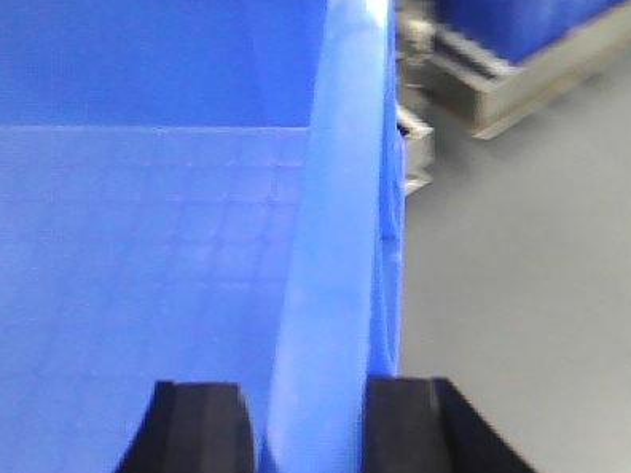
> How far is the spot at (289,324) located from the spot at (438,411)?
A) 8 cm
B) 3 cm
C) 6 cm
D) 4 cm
B
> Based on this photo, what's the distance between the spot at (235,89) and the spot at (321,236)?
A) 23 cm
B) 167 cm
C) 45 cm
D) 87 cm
A
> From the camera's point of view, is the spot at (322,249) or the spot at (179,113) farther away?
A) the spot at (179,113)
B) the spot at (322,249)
A
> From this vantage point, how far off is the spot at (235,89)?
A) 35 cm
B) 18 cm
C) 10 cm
A
